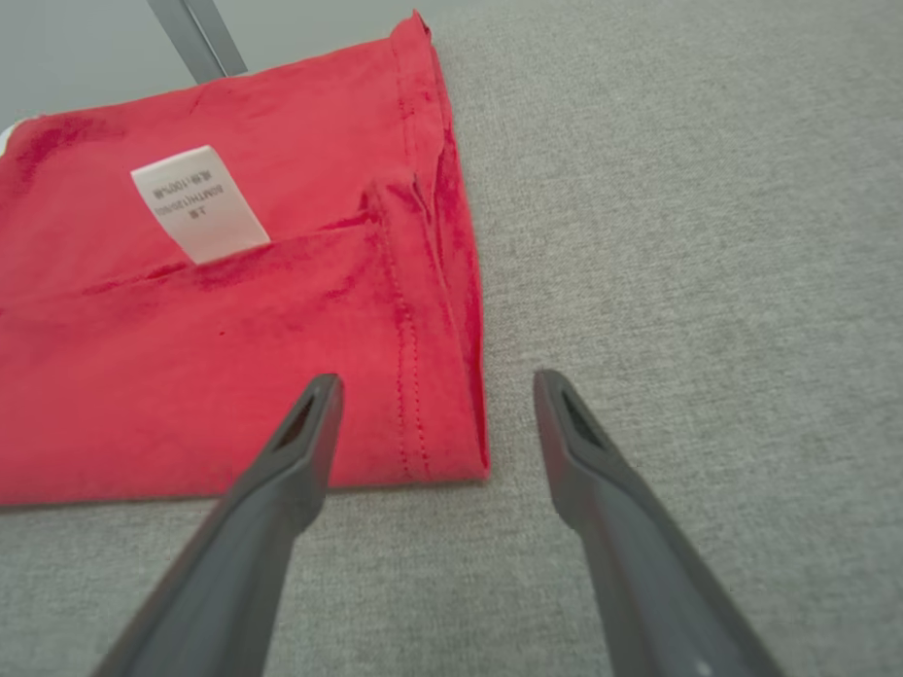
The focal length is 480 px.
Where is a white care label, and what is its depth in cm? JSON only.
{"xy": [188, 188], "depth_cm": 13.5}
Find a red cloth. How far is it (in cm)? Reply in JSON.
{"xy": [80, 368], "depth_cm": 15.9}
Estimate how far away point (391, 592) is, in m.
0.109
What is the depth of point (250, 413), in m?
0.136
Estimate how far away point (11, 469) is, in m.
0.141
